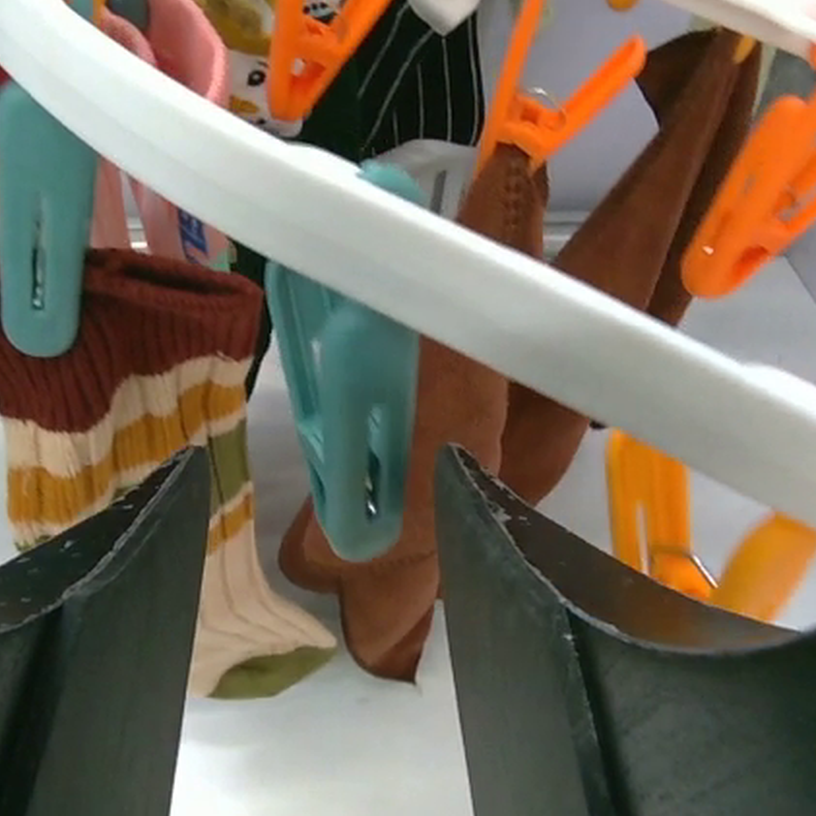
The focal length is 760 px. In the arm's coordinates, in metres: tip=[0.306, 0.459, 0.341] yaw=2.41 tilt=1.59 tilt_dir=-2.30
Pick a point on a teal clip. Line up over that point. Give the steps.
Teal clip: at (334, 384)
Spot straight below the gripper: (322, 466)
Offset right in the image ≈ 0.000 m
Offset up in the image ≈ -0.003 m
Image right, in the arm's axes = (cos(yaw), sin(yaw)) = (cos(2.41), sin(2.41)) = (-0.744, 0.668)
Image up, in the arm's axes = (-sin(yaw), cos(yaw)) = (-0.668, -0.744)
Move = offset right * image right + offset up * image up = 0.000 * (-0.744, 0.668) + (-0.003) * (-0.668, -0.744) = (0.002, 0.002) m
Goal = tip + move = (0.306, 0.459) + (0.002, 0.002) = (0.308, 0.461) m
Distance to move = sqrt(0.002^2 + 0.002^2) = 0.003 m
Lined up to begin with (within 0.02 m)? 0.003 < 0.02, so yes
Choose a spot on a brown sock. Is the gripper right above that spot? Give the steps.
Brown sock: at (510, 212)
Spot straight below the gripper: (322, 466)
Offset right in the image ≈ 0.051 m
Offset up in the image ≈ 0.086 m
Image right, in the arm's axes = (cos(yaw), sin(yaw)) = (cos(2.41), sin(2.41)) = (-0.744, 0.668)
Image up, in the arm's axes = (-sin(yaw), cos(yaw)) = (-0.668, -0.744)
Move = offset right * image right + offset up * image up = 0.051 * (-0.744, 0.668) + 0.086 * (-0.668, -0.744) = (-0.095, -0.030) m
Goal = tip + move = (0.306, 0.459) + (-0.095, -0.030) = (0.211, 0.429) m
Distance to move = sqrt((-0.095)^2 + (-0.030)^2) = 0.100 m
Lined up (within 0.02 m)? 0.100 >= 0.02, so no
